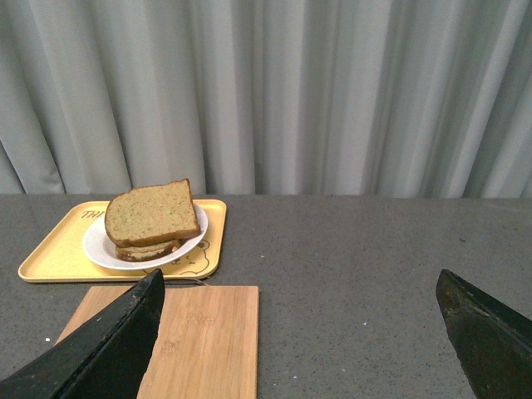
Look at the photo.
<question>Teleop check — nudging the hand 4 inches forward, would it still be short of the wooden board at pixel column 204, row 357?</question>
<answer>yep</answer>
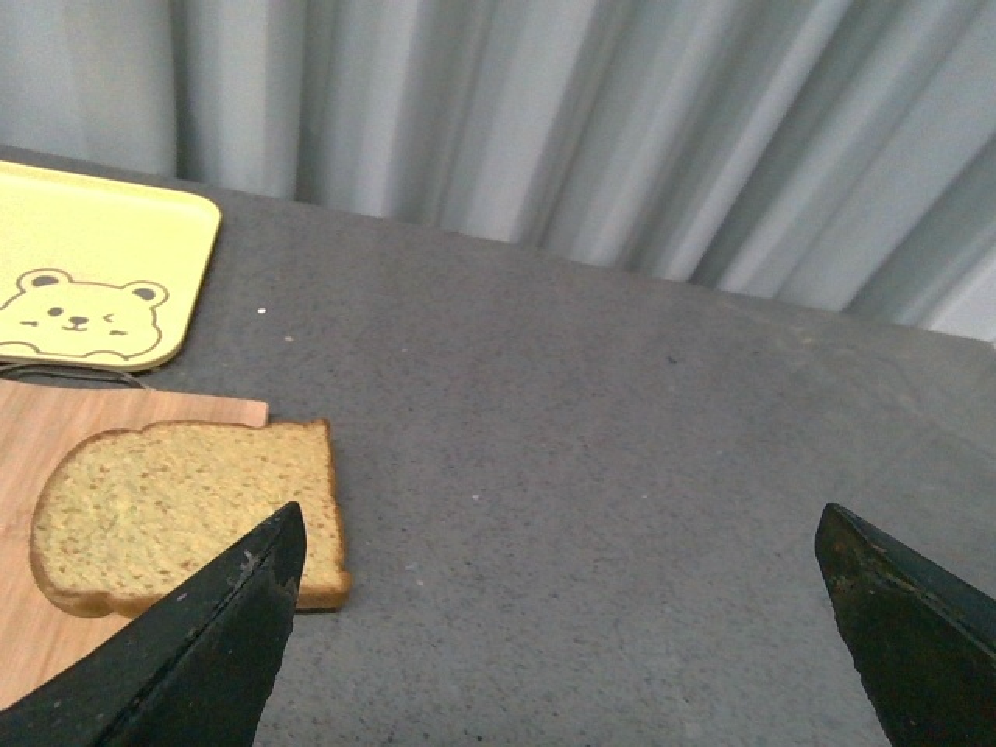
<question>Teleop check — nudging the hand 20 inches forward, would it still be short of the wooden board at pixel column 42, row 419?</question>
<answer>nope</answer>
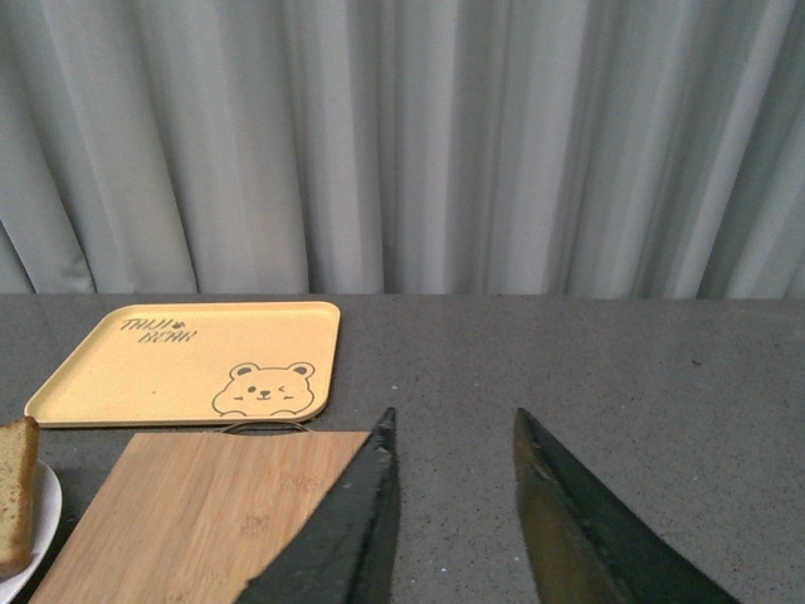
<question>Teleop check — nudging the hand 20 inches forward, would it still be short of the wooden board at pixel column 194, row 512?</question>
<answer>nope</answer>
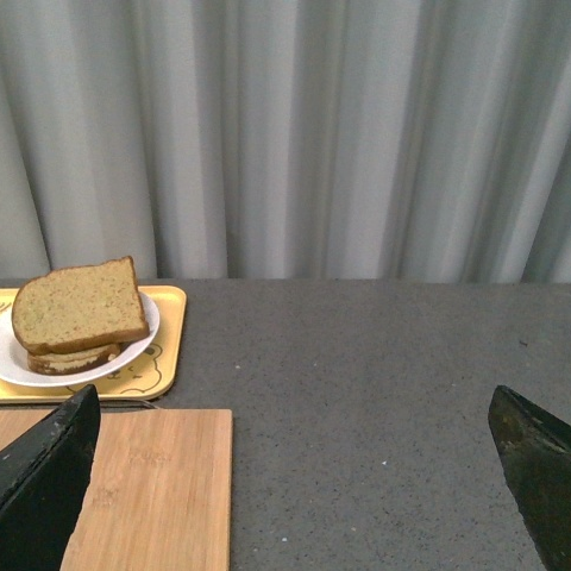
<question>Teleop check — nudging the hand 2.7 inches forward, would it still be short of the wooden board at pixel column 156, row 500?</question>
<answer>yep</answer>
